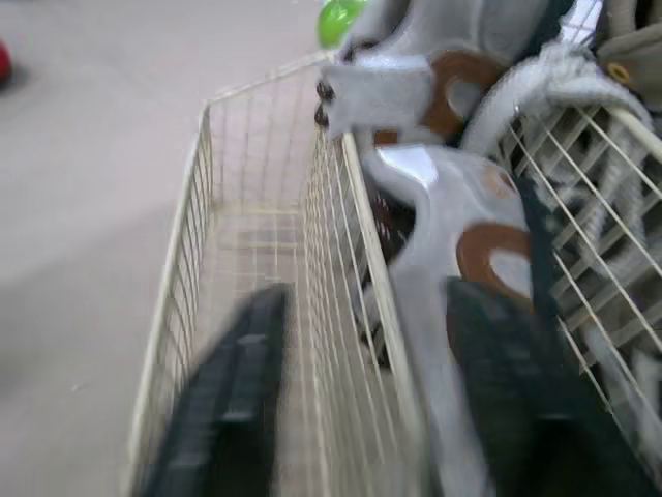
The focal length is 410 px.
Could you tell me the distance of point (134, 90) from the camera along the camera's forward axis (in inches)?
15.44

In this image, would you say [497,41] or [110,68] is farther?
[110,68]

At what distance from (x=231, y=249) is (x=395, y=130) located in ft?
0.552

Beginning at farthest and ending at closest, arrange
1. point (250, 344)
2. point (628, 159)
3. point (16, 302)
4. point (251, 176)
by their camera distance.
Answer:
1. point (251, 176)
2. point (16, 302)
3. point (628, 159)
4. point (250, 344)

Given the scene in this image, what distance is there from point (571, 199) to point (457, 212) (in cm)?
3.7

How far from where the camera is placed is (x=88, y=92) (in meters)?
0.380

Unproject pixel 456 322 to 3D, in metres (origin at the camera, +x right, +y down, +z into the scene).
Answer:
(0.027, 0.015, 0.086)

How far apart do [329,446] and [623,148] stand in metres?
0.171

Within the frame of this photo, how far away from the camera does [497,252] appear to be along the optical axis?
11.9 centimetres

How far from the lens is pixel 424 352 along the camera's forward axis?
0.337 ft

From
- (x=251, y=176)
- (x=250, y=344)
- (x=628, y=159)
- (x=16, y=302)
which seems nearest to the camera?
(x=250, y=344)

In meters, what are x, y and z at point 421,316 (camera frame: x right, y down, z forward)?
(0.024, 0.017, 0.108)

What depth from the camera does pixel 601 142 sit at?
0.377 feet

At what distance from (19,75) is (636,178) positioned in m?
0.487

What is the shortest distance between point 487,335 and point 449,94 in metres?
0.092

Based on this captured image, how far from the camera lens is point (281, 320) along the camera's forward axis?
85 millimetres

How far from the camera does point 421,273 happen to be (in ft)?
0.370

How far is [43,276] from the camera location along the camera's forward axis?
9.51 inches

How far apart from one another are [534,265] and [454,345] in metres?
0.052

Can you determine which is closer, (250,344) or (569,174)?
(250,344)

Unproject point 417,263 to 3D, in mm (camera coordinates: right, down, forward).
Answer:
(25, 3, 114)

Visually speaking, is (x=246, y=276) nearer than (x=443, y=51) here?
No

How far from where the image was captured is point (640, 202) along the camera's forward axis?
106 mm
